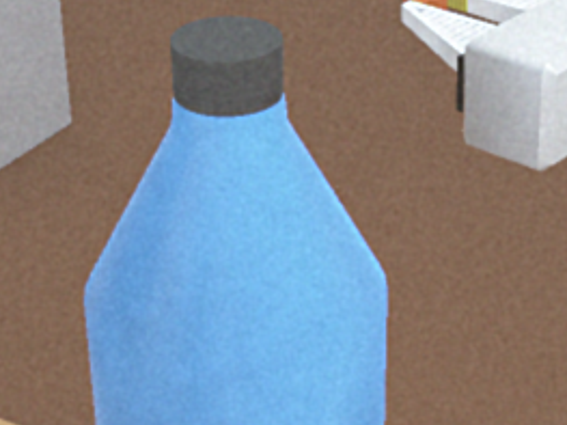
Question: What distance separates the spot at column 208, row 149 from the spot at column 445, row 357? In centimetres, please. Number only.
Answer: 158.3

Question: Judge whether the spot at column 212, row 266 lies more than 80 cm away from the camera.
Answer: no

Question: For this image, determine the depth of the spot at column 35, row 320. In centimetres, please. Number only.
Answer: 207.9

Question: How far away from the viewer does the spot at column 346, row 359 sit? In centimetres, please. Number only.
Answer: 45.2

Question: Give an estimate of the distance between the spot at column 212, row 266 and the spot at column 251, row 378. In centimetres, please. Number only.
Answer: 3.2

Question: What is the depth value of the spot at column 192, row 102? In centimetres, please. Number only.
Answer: 43.4

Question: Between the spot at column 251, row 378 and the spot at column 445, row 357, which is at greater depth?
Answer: spot at column 445, row 357

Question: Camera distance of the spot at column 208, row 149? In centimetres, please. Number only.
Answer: 43.7

